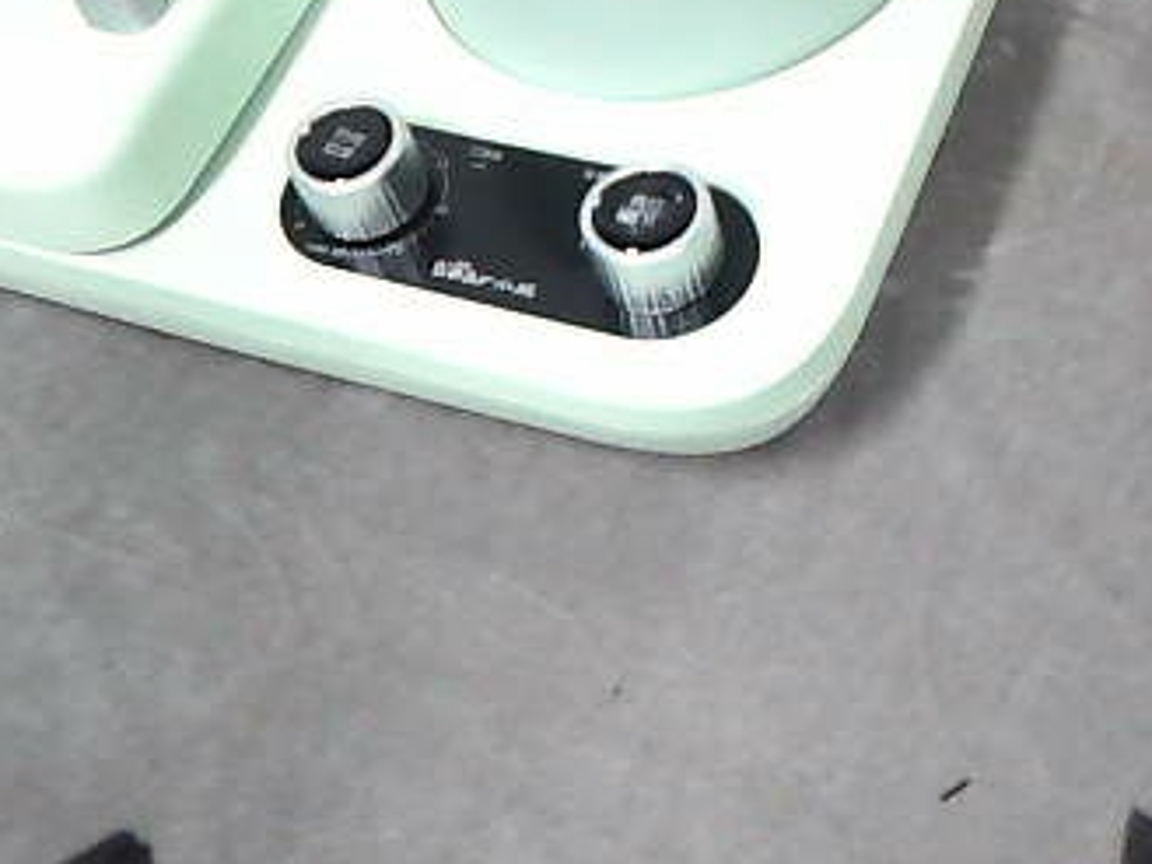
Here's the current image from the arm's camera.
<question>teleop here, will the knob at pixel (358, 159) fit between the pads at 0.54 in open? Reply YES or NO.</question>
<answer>NO</answer>
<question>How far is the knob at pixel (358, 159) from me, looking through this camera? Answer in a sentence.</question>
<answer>The knob at pixel (358, 159) sits 16.0 in from the camera.</answer>
